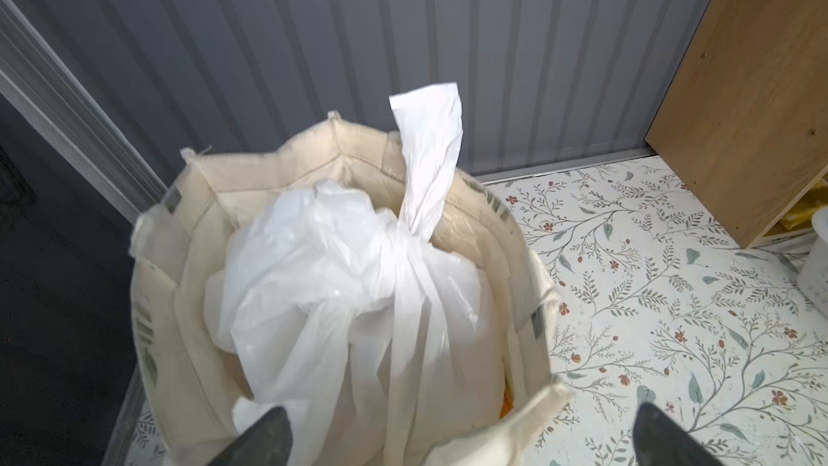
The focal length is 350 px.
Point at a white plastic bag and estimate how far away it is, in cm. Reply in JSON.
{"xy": [334, 289], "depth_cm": 19.0}
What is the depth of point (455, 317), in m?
0.224
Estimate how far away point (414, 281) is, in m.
0.216
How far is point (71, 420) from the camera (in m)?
0.358
